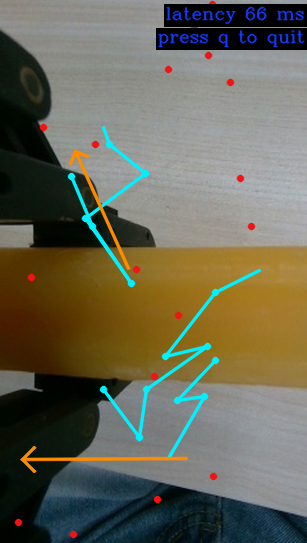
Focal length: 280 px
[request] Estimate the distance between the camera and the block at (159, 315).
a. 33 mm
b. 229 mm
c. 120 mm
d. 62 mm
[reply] d.
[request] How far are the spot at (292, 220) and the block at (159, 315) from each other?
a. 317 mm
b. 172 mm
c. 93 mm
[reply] c.
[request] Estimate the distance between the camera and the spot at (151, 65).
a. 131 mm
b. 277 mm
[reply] a.
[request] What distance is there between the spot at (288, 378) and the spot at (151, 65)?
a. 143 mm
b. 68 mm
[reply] a.
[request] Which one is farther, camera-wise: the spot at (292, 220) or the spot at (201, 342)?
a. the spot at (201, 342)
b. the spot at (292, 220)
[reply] b.
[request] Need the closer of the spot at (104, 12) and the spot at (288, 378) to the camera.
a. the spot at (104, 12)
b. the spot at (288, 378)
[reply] b.
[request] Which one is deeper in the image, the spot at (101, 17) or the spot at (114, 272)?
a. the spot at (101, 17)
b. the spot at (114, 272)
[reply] a.
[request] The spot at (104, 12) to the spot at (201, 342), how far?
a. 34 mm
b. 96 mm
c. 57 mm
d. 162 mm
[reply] d.
